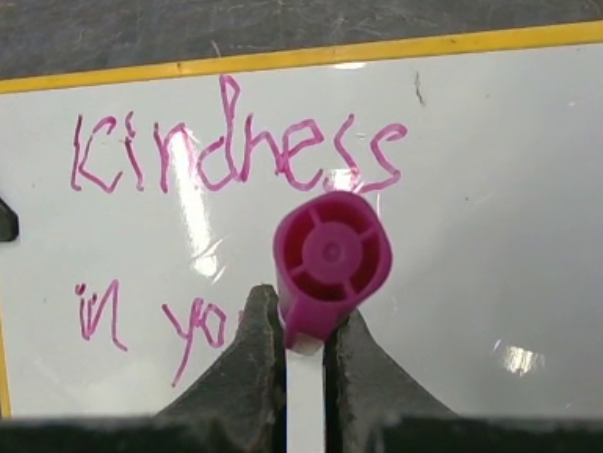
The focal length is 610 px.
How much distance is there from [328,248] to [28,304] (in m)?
0.258

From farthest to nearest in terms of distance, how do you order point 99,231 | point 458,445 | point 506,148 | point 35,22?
point 35,22
point 99,231
point 506,148
point 458,445

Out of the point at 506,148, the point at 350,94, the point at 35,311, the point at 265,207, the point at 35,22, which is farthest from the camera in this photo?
the point at 35,22

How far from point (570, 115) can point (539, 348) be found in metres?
0.069

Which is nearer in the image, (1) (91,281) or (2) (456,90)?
(2) (456,90)

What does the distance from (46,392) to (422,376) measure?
18.7cm

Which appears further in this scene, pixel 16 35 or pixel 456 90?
pixel 16 35

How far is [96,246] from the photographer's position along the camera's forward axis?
26.5 centimetres

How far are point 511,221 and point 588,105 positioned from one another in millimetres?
39

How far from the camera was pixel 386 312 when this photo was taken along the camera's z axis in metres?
0.204

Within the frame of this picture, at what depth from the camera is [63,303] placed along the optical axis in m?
0.279

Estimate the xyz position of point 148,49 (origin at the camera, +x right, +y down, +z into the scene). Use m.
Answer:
(-0.122, -0.140, 0.489)

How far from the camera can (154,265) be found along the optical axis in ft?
0.821

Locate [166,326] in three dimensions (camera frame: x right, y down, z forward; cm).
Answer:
(-5.5, 4.1, 25.1)

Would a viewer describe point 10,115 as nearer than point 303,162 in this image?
No

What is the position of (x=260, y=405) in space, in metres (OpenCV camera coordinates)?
(-0.006, 0.026, 0.088)

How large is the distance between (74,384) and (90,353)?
0.77 inches

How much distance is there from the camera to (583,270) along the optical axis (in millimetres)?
173

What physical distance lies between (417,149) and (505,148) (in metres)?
0.027

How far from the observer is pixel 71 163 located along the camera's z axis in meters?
0.265

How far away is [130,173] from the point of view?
0.250m

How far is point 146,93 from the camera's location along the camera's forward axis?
24.1 cm

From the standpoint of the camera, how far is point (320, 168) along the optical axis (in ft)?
0.687
